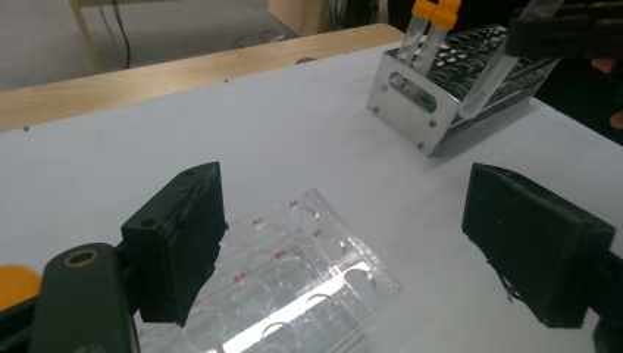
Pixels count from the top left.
- Is pixel (366,271) more remote from the camera than pixel (404,316)? Answer yes or no.
- no
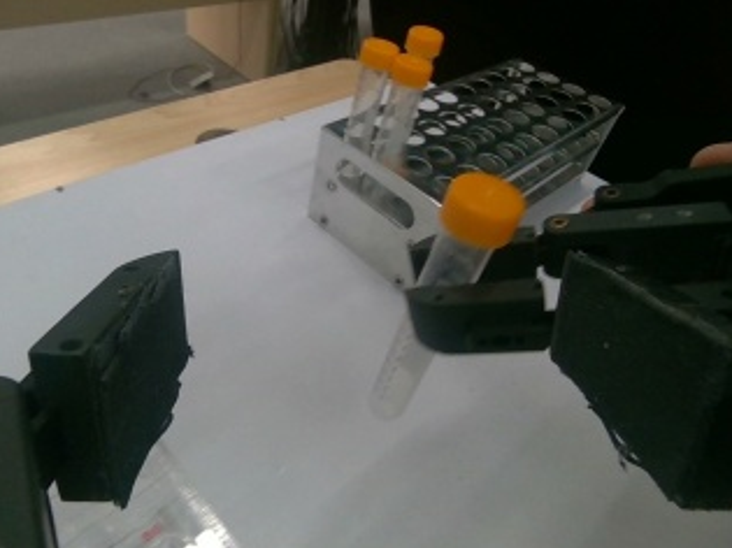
- Is the held tube at (456,261) more remote from the camera than pixel (386,456)? Answer yes or no.
- no
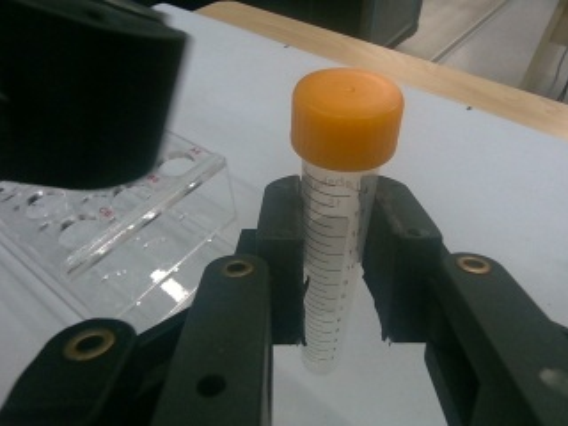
- Is pixel (457,32) more remote from the camera than the upright tube at (338,213)? Answer yes or no.
- yes
